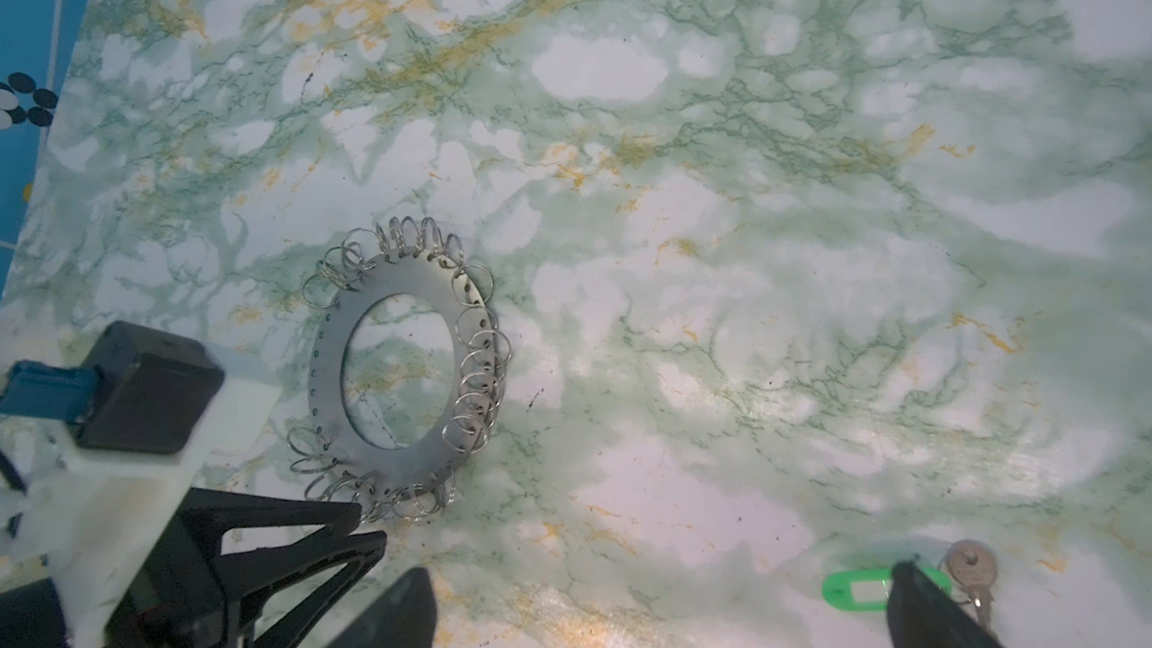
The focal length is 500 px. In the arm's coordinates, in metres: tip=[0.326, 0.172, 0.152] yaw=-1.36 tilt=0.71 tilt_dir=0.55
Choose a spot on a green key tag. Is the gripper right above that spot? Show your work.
Green key tag: pixel (854, 591)
Where the gripper would land: (736, 493)
Offset right in the image ≈ 0.047 m
Offset up in the image ≈ -0.033 m
Image right, in the arm's axes = (cos(yaw), sin(yaw)) = (cos(-1.36), sin(-1.36)) = (0.209, -0.978)
Image up, in the arm's axes = (-sin(yaw), cos(yaw)) = (0.978, 0.209)
Move = offset right · image right + offset up · image up = 0.047 · (0.209, -0.978) + (-0.033) · (0.978, 0.209) = (-0.022, -0.053) m
Target = tip + move = (0.326, 0.172) + (-0.022, -0.053) = (0.304, 0.119) m
Distance to move = √((-0.022)² + (-0.053)²) = 0.057 m
Lined up (within 0.02 m)? 0.057 ≥ 0.02, so no
